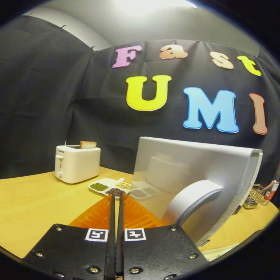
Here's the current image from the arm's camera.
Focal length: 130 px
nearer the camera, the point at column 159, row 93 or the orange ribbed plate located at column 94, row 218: the orange ribbed plate located at column 94, row 218
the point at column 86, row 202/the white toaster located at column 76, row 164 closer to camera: the point at column 86, row 202
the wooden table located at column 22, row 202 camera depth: 200mm
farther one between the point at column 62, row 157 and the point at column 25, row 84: the point at column 25, row 84
